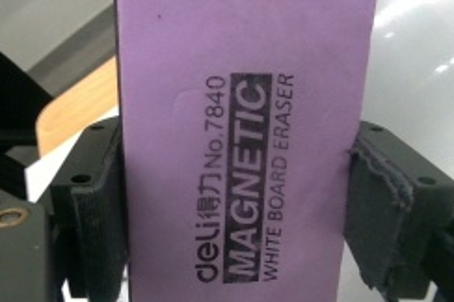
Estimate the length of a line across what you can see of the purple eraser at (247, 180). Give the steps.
Actual size ≈ 5.3 cm
Opposite edges: (127, 180), (347, 180)
Size in pixels = 347 - 127 = 220 px
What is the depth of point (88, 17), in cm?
151.4
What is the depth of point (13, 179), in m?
1.246
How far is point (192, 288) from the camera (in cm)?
10.2
